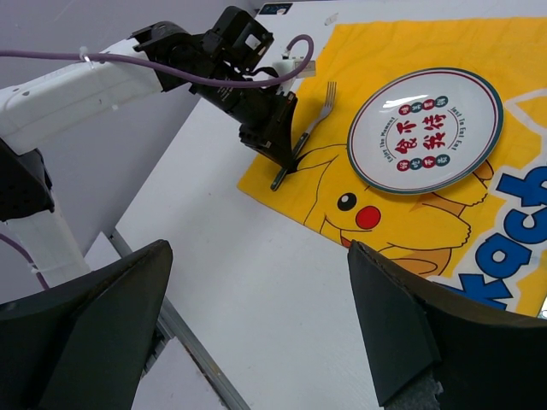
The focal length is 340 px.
The fork near (314, 124) is how far from the camera?
a. 59 cm b. 93 cm c. 145 cm
a. 59 cm
Looking at this photo, what's the depth of the point at (61, 204)?
a. 79 cm b. 21 cm c. 41 cm d. 152 cm
a. 79 cm
The point at (190, 186) or the point at (334, 181): which one is nearer the camera?
a. the point at (190, 186) b. the point at (334, 181)
b. the point at (334, 181)
I'm wondering how far the point at (61, 204) is from the fork near (314, 124).
a. 171 cm b. 103 cm c. 62 cm d. 38 cm
c. 62 cm
What's the depth to the point at (64, 91)?
a. 76 cm b. 36 cm c. 159 cm
b. 36 cm
Quick one: depth of the point at (231, 287)?
a. 56 cm b. 106 cm
a. 56 cm
Is the point at (195, 354) out past 35 cm from the camera?
a. Yes b. No
a. Yes
